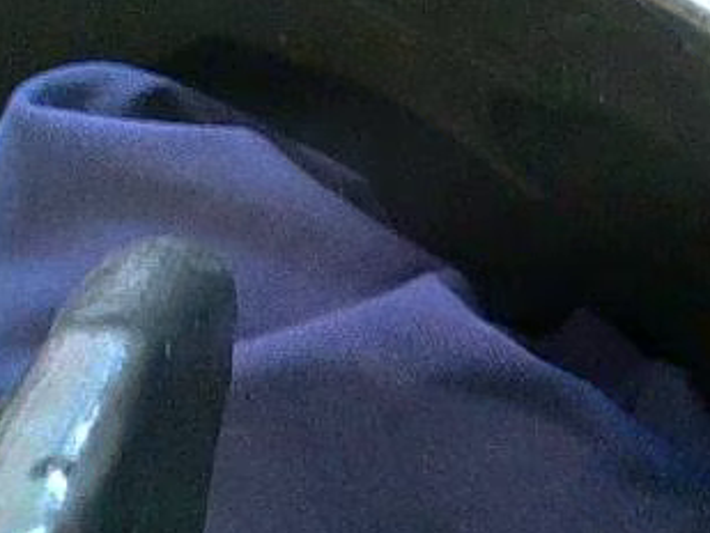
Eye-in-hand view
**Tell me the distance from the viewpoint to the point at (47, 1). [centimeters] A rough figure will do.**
18 cm.

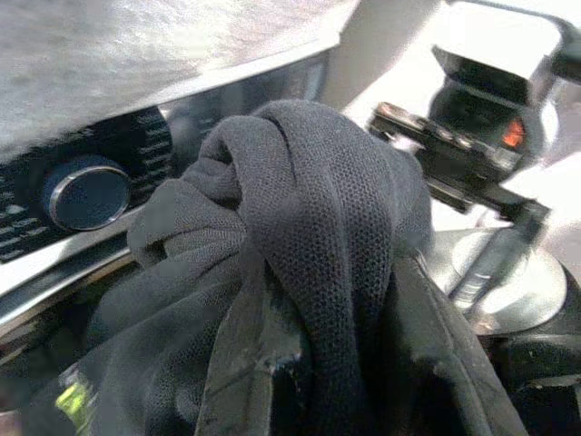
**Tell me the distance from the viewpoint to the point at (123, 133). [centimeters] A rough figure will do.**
26 cm.

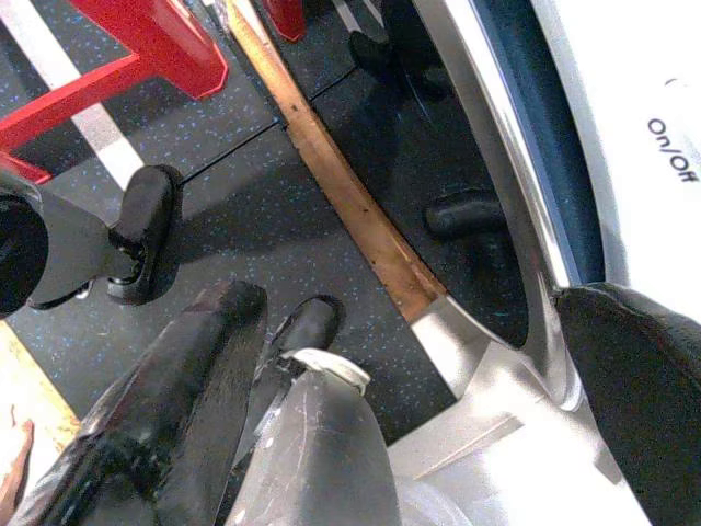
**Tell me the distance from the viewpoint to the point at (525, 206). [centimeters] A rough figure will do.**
14 cm.

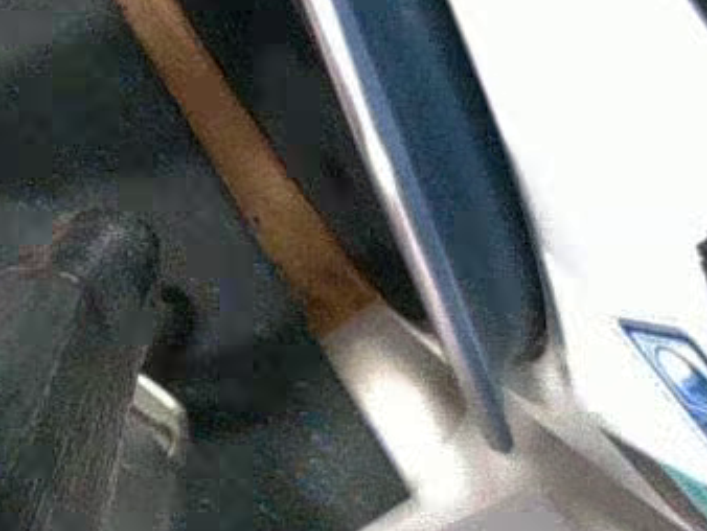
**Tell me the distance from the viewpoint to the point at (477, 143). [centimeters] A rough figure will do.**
17 cm.

